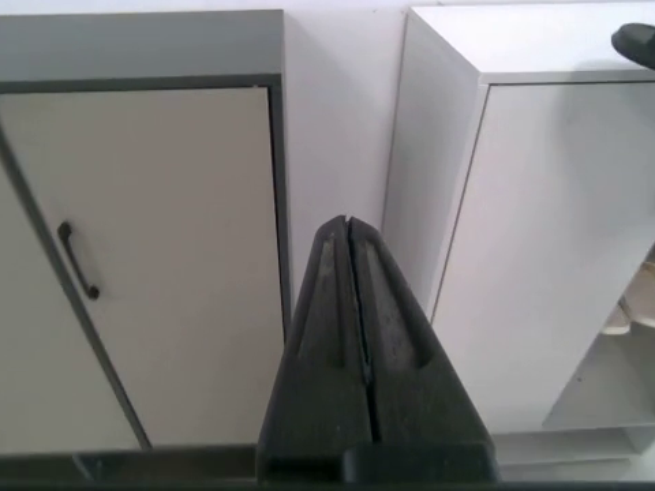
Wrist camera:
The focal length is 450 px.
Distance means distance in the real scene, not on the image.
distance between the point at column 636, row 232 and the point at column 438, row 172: 8.7in.
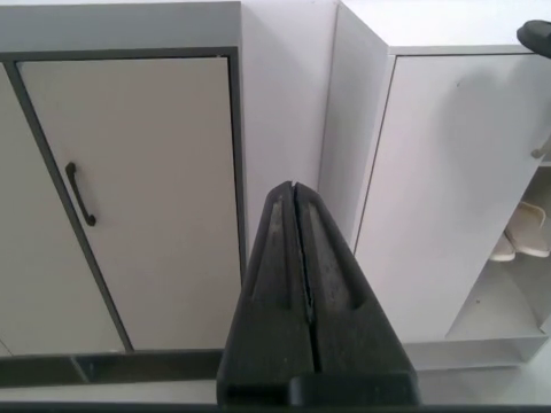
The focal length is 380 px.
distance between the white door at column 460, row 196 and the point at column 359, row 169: 5.9in.
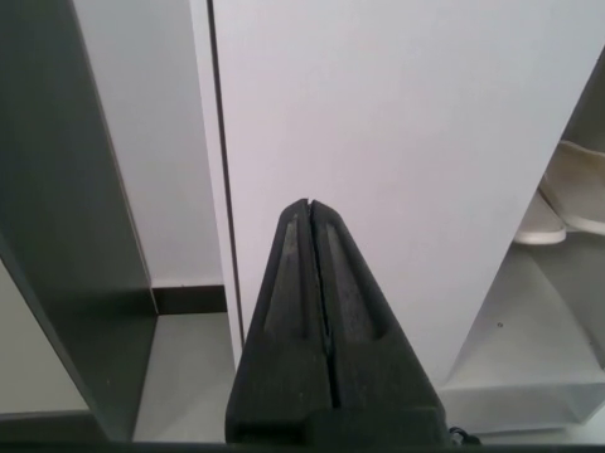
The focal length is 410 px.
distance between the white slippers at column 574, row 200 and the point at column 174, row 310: 23.9in.
